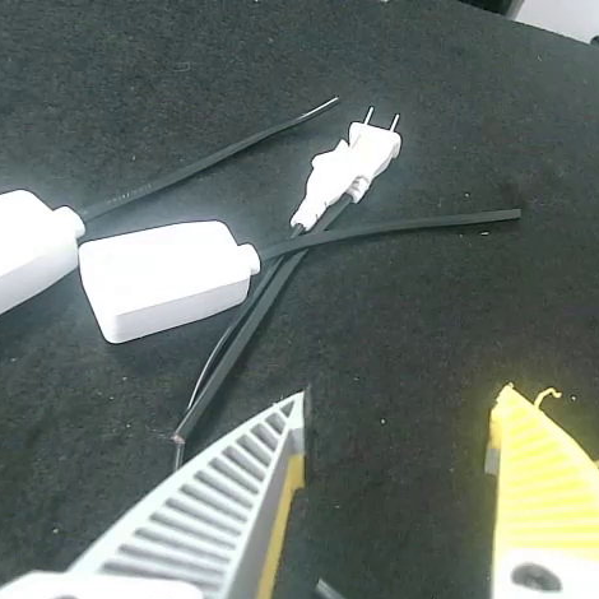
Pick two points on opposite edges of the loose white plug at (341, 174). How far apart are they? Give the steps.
True span ≈ 2.6 cm
Edges: (317, 155), (364, 194)
Span in pixels = sqrt((364 - 317)^2 + (194 - 155)^2) = 61 px
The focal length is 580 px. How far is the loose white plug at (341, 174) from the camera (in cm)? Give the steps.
Distance from the camera = focal length * true span / span in pixels = 580 * 2.6 / 61 = 24.7 cm
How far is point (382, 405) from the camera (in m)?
0.20
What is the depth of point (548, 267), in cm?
26.2
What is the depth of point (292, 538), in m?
0.17
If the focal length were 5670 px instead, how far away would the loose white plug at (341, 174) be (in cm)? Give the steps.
Distance from the camera = focal length * true span / span in pixels = 5670 * 2.6 / 61 = 241.7 cm
